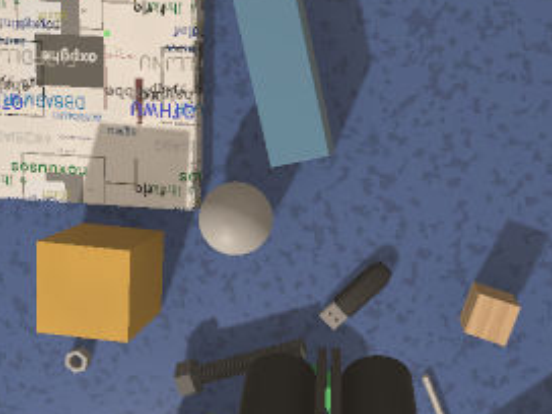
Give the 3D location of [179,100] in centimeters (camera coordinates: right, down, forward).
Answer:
(-5.2, -5.8, 34.8)

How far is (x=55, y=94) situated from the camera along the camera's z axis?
1.178 ft

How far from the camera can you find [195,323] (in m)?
0.382

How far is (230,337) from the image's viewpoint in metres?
0.380

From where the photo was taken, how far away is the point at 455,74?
332mm

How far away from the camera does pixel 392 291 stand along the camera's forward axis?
1.175 ft

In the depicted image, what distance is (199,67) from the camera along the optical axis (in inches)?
13.79

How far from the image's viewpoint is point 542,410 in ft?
1.163

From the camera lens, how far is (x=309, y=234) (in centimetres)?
36.1

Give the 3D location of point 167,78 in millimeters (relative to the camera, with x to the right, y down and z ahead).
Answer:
(-58, -70, 347)
